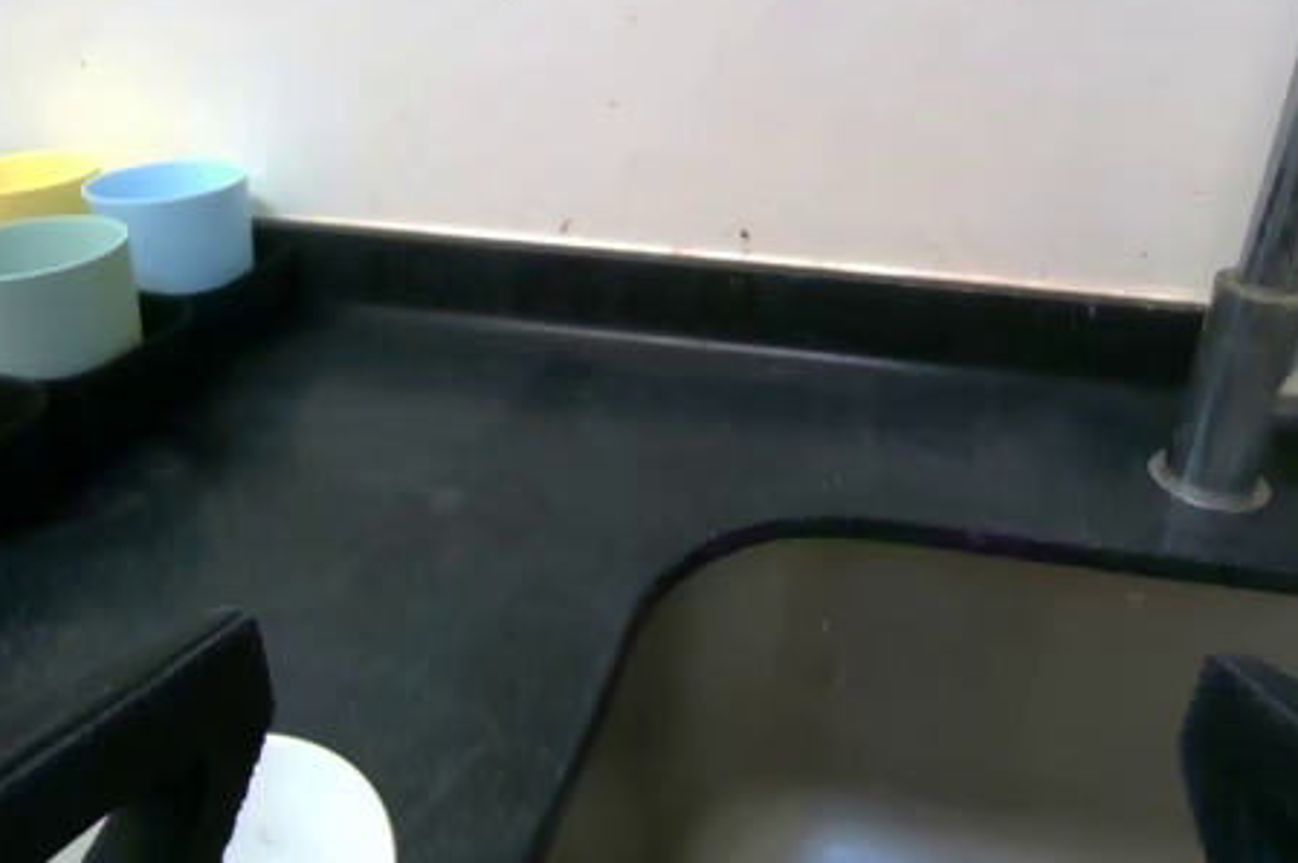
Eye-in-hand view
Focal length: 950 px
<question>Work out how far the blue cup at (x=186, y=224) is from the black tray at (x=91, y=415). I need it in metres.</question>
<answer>0.123</answer>
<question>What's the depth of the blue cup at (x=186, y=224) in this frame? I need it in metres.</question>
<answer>0.486</answer>
